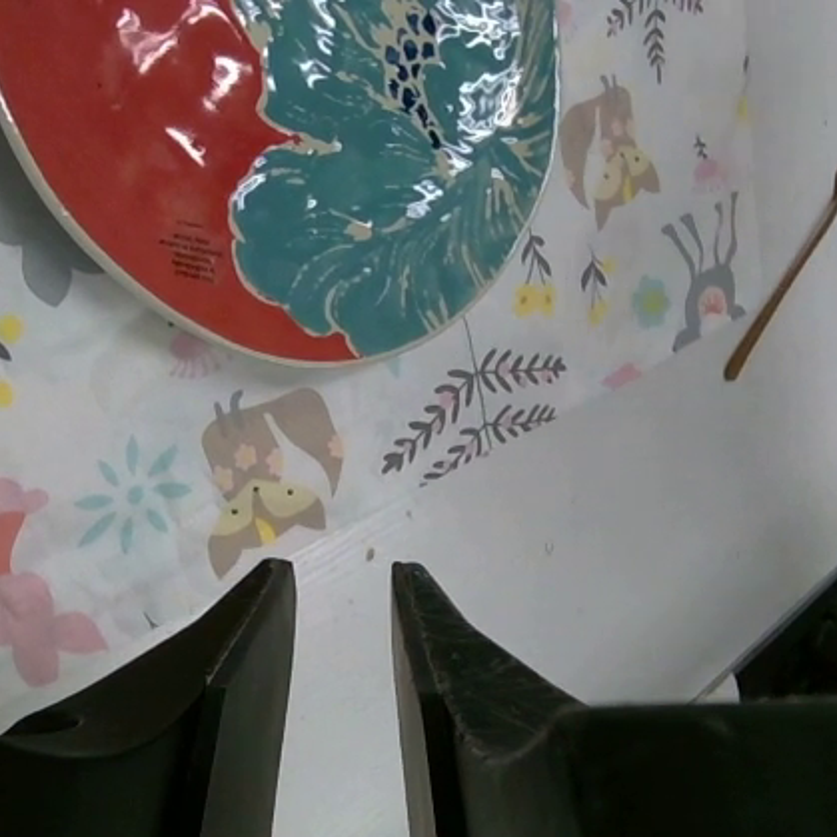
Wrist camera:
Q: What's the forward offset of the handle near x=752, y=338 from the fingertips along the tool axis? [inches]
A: ~10.8 in.
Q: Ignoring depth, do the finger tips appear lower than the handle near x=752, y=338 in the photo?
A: Yes.
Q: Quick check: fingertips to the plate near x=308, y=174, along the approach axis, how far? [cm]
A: ~16.9 cm.
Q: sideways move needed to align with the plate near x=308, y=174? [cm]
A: Left by 1.4 cm.
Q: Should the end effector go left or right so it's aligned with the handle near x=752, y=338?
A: Right.
